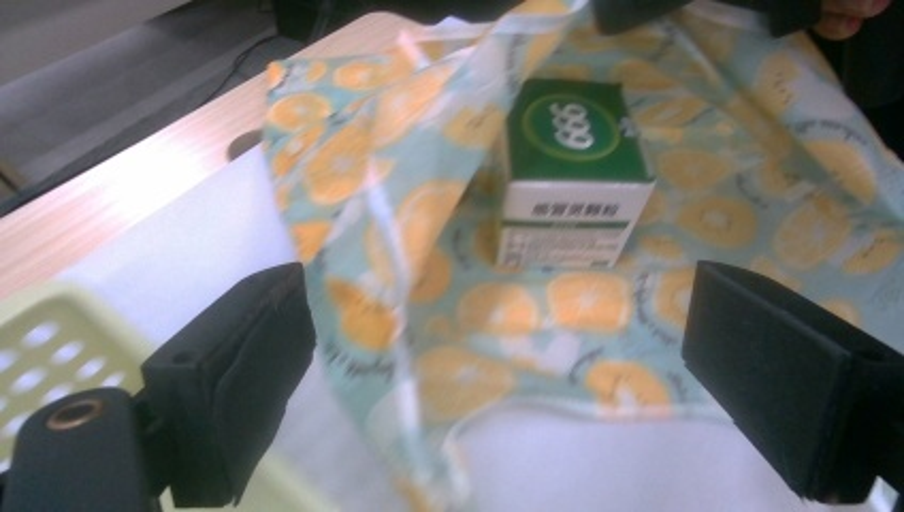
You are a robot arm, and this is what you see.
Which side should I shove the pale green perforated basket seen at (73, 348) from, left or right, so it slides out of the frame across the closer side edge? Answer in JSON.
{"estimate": "right"}
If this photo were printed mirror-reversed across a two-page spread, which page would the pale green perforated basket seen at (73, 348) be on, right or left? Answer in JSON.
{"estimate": "right"}
